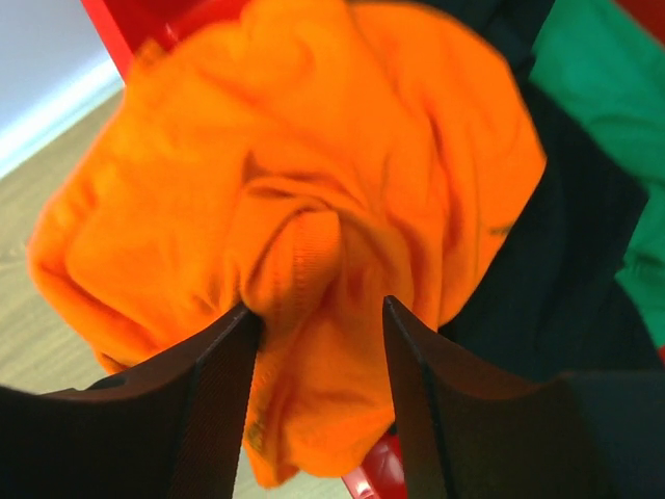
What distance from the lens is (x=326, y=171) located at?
0.531 feet

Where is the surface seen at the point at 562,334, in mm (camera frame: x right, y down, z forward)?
(117, 43, 209)

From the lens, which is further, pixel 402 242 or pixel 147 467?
pixel 402 242

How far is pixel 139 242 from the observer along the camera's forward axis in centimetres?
16.0

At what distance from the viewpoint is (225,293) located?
0.469 ft

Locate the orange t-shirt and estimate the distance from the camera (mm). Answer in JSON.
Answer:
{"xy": [312, 187], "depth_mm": 156}

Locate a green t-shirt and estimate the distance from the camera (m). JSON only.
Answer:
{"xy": [613, 83], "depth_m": 0.233}

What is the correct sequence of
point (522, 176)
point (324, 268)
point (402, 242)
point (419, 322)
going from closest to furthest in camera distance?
point (419, 322) → point (324, 268) → point (402, 242) → point (522, 176)

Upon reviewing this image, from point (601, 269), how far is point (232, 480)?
20.0 centimetres

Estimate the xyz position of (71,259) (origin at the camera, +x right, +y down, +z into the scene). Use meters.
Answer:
(-0.108, 0.003, 0.164)

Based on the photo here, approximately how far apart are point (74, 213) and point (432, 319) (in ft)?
0.55

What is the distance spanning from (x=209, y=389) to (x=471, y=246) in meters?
0.14

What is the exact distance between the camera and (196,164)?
163mm

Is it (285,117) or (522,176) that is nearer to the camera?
(285,117)

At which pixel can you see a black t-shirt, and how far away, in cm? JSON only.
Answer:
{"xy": [561, 261], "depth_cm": 20.8}

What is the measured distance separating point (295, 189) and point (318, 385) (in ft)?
0.25

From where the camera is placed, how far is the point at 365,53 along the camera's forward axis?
0.17m

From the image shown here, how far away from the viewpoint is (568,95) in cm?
23.6

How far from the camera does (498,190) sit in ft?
0.64

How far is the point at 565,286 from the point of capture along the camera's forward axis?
0.21 metres
